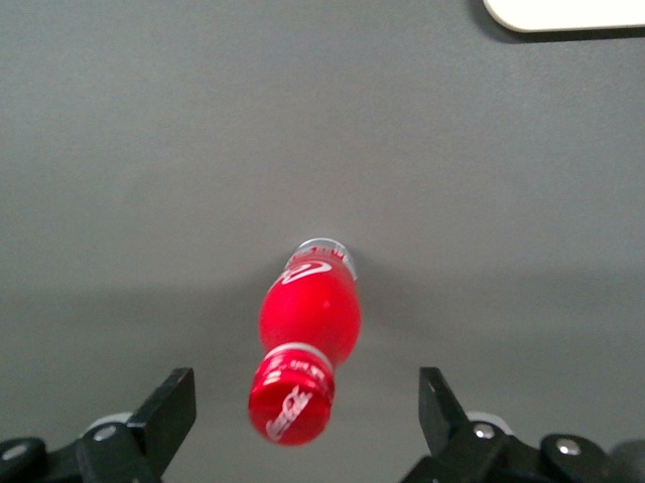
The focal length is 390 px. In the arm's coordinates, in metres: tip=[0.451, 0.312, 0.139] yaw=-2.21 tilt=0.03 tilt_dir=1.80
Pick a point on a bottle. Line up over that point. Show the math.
Bottle: pixel (309, 312)
Going straight down, the gripper lands at: (302, 375)
Gap right in the image ≈ 0.002 m
Gap up in the image ≈ 0.020 m
Image right, in the arm's axes = (cos(yaw), sin(yaw)) = (cos(-2.21), sin(-2.21)) = (-0.597, -0.803)
Image up, in the arm's axes = (-sin(yaw), cos(yaw)) = (0.803, -0.597)
Move = gap right × image right + gap up × image up = 0.002 × (-0.597, -0.803) + 0.020 × (0.803, -0.597) = (0.015, -0.014) m
Target = tip + move = (0.451, 0.312) + (0.015, -0.014) = (0.466, 0.298) m
Length of the move = √(0.015² + (-0.014)²) = 0.021 m
Already lined up (within 0.02 m)? 0.021 ≥ 0.02, so no
